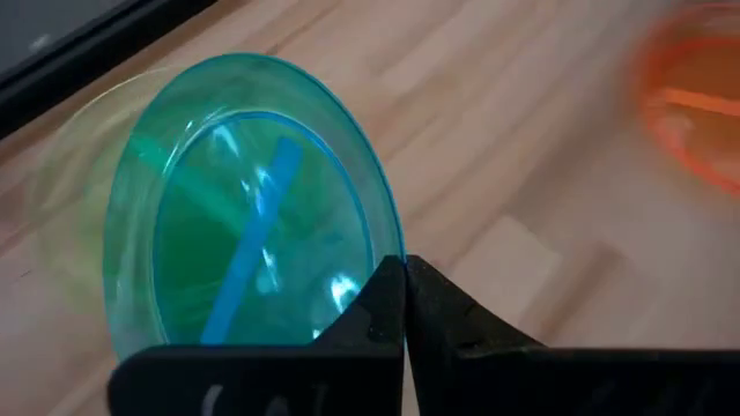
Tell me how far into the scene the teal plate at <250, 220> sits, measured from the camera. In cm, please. approx. 14.8 cm
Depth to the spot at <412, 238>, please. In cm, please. approx. 21.3 cm
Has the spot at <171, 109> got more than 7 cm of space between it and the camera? yes
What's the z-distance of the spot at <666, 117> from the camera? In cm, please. approx. 24.9 cm
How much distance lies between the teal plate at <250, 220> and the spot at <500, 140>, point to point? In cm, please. approx. 16.5 cm
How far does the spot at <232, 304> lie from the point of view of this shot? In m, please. approx. 0.149 m
